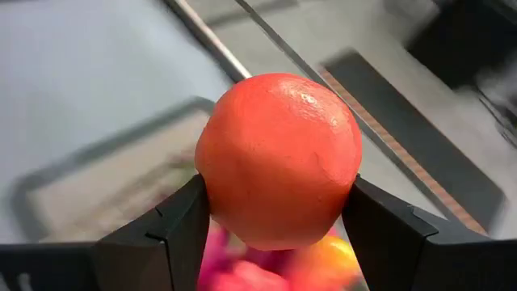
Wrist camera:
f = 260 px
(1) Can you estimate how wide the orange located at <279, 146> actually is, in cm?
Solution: Roughly 5.4 centimetres
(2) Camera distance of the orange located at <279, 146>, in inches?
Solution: Roughly 3.2 inches
